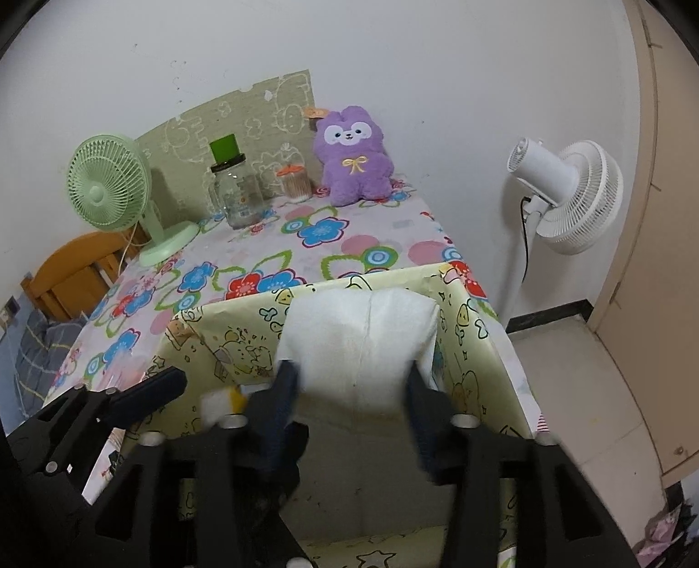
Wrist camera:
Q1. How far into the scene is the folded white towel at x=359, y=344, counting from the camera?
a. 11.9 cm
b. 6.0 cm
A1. a

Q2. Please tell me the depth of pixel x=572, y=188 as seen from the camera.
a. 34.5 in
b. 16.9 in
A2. b

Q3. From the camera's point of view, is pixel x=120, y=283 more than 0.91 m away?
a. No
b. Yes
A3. a

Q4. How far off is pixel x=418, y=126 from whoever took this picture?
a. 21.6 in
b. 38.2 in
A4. a

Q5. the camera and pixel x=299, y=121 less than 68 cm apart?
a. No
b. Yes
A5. b

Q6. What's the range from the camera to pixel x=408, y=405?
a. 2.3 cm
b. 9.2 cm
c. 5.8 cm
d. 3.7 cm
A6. b

